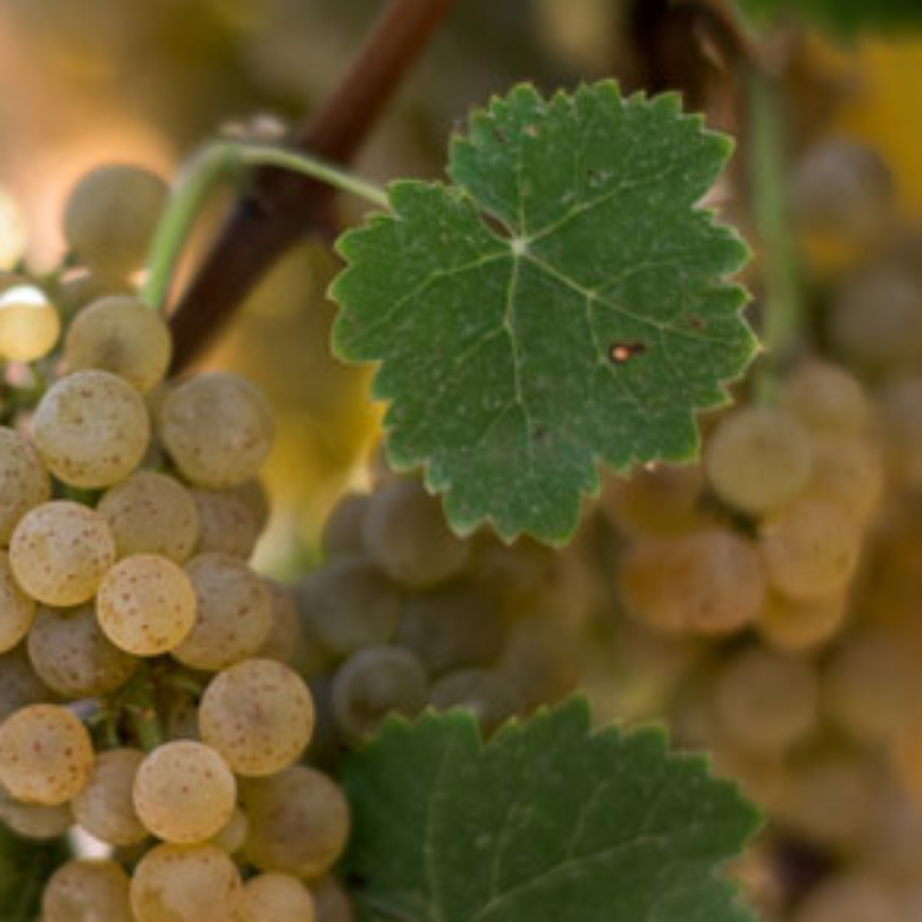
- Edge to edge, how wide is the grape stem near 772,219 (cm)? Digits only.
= 0.4
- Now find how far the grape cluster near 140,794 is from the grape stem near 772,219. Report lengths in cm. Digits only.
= 14.7
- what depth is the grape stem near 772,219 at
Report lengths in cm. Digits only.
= 50.2
